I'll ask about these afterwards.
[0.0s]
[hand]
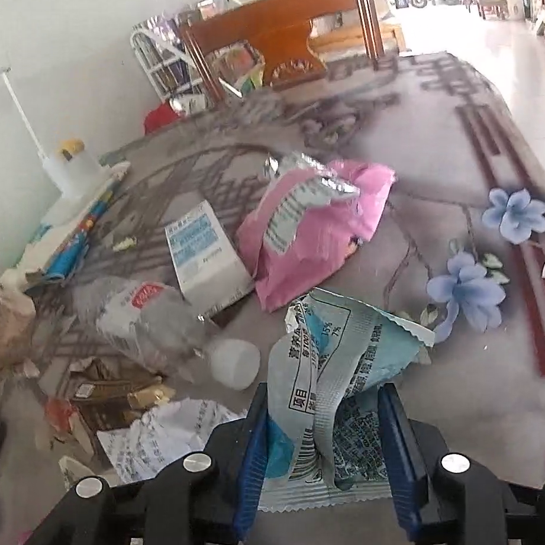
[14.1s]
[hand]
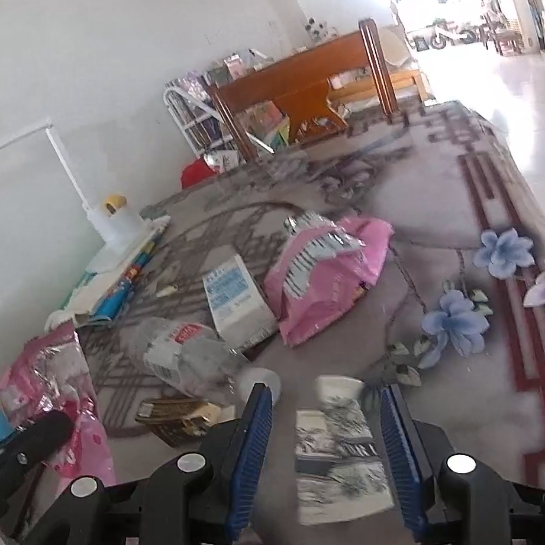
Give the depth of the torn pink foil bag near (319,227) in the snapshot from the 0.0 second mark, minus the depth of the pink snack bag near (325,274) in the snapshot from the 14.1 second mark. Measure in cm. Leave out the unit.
-5.3
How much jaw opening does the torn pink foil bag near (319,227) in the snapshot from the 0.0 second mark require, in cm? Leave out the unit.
7.7
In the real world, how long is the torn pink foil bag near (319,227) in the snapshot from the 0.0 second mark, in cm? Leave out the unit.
12.8
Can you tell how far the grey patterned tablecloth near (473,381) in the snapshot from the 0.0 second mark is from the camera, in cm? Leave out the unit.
19.2
